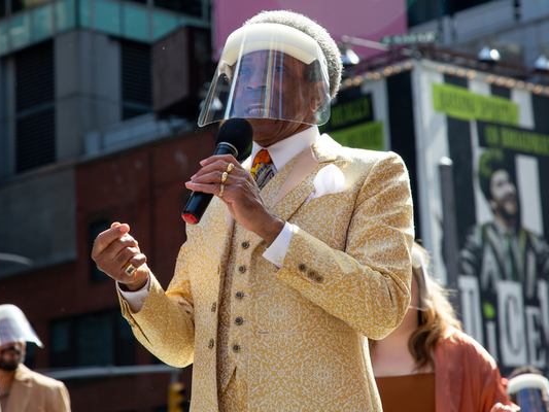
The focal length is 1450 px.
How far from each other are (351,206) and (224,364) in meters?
0.51

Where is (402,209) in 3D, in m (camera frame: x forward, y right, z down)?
(3.66, 0.32, 0.01)

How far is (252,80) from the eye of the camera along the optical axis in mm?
3678

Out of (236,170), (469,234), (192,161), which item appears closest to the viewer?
(236,170)

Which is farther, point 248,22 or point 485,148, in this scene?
point 485,148

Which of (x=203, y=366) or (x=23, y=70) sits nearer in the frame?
(x=203, y=366)

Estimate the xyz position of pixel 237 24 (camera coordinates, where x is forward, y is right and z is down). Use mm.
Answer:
(27229, -697, -3419)

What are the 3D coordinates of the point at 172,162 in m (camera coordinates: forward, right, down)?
(36.29, -2.55, -1.10)

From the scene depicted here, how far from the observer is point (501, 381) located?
6.45m

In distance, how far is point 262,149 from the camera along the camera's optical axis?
398 cm

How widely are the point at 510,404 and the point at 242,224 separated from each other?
3039mm

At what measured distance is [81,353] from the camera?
37.9 metres

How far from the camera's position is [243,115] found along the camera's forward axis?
3.60 m

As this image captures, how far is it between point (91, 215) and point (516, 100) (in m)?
15.3

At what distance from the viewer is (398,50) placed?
83.7 feet

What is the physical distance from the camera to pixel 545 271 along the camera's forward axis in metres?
26.2

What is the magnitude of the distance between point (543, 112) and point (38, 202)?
696 inches

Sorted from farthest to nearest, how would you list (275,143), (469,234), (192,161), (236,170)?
1. (192,161)
2. (469,234)
3. (275,143)
4. (236,170)

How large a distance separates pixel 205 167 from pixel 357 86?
23.2m

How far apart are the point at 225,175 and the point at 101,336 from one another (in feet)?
114

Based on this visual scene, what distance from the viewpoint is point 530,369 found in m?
10.4

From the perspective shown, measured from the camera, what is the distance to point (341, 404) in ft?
11.3

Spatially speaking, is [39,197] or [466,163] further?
[39,197]
